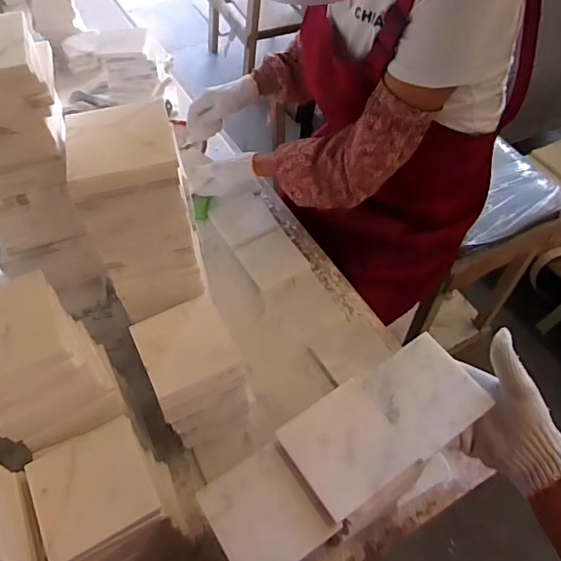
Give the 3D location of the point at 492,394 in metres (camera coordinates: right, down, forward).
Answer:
(0.219, 0.117, 0.504)

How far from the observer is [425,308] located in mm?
1188

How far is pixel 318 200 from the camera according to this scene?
0.852m

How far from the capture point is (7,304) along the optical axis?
0.447 metres

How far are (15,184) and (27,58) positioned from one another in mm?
132

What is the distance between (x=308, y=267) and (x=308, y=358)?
0.189 m

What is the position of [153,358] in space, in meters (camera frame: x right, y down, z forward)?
(-0.144, 0.089, 0.553)

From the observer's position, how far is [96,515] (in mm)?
447

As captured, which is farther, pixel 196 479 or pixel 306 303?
pixel 306 303

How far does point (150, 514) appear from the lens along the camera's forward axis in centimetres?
45.0

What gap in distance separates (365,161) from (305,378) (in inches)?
13.85

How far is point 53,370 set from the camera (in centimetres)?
44.4

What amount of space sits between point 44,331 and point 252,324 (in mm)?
411

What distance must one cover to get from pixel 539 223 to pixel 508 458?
30.30 inches

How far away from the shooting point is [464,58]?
0.666 metres

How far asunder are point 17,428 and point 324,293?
0.519 meters

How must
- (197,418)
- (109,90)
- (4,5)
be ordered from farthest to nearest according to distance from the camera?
1. (4,5)
2. (109,90)
3. (197,418)

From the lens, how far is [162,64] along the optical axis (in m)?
1.133

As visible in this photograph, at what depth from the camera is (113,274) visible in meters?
0.566

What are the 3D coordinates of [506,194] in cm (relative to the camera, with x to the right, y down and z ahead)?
(50.9, -19.4, 110.2)

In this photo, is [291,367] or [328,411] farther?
[291,367]

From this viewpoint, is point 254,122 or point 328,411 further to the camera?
point 254,122

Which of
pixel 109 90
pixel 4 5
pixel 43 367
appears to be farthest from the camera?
pixel 4 5
